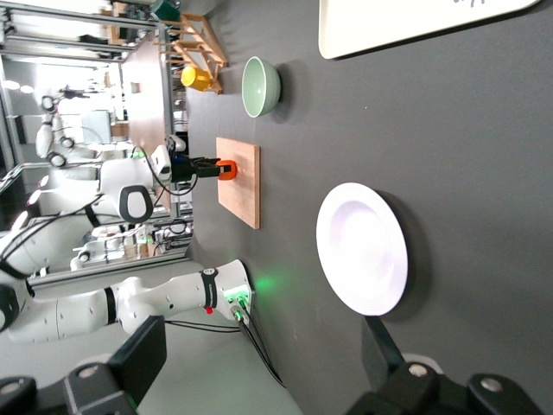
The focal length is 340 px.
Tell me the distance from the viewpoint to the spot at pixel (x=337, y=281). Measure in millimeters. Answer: 615 millimeters
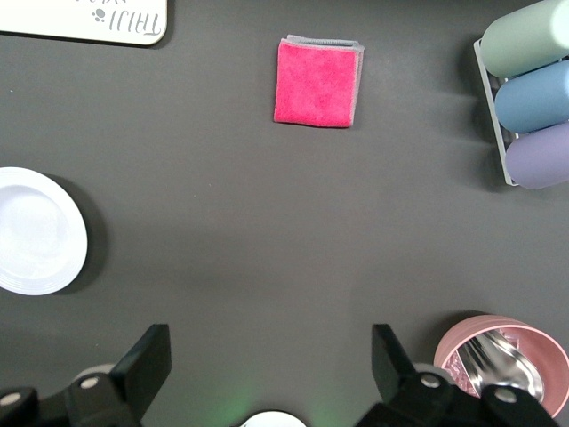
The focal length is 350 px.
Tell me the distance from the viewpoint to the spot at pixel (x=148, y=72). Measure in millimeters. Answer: 534 millimeters
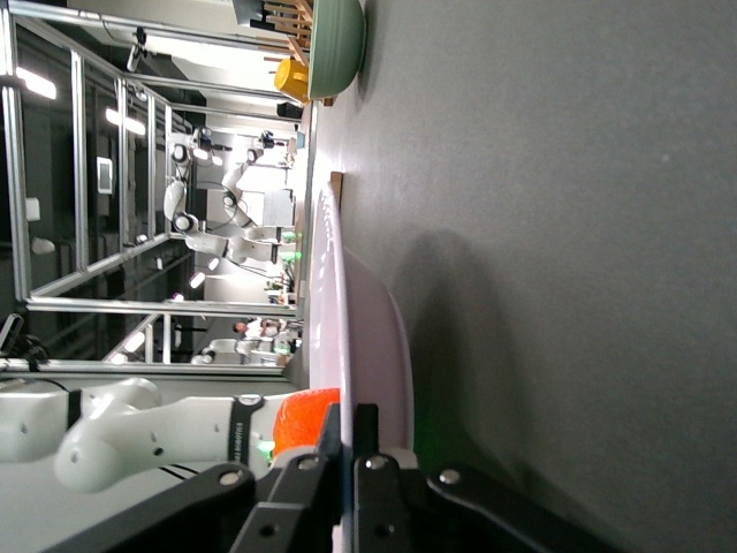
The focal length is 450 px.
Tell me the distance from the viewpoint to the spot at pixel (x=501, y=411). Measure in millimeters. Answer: 143 millimeters
